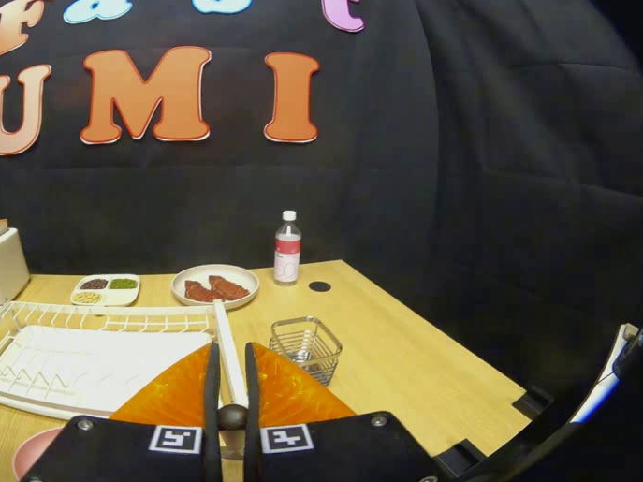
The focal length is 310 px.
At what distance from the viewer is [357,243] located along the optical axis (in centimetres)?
97.5

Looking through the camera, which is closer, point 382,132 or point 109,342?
point 109,342

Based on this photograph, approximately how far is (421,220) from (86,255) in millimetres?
1017

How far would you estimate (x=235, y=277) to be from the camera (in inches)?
27.72

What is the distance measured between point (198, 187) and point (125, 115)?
29.5 centimetres

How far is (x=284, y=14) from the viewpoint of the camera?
65.3cm

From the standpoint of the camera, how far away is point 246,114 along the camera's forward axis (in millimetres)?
715

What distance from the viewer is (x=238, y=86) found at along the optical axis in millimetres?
681

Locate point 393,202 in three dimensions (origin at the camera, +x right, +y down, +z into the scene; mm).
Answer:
(231, -131, 942)

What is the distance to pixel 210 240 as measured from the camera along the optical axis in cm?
78.2

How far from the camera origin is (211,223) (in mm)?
769

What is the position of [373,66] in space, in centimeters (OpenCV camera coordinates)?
(21.1, -60.3, 81.2)

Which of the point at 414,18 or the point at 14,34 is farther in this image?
the point at 414,18

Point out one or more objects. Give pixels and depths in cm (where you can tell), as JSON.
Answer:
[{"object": "small wire basket", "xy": [306, 347]}, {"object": "white spoon handle", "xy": [235, 383]}, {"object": "white wire dish rack", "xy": [63, 356]}, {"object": "pink plate", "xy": [36, 450]}, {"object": "bottle", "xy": [287, 248], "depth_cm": 68.8}, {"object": "divided snack tray", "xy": [107, 289], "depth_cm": 55.1}]

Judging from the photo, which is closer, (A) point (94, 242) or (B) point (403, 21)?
(A) point (94, 242)

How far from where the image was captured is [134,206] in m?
0.67

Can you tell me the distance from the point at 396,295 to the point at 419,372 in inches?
24.46

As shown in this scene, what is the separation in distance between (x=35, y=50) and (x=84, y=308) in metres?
0.84
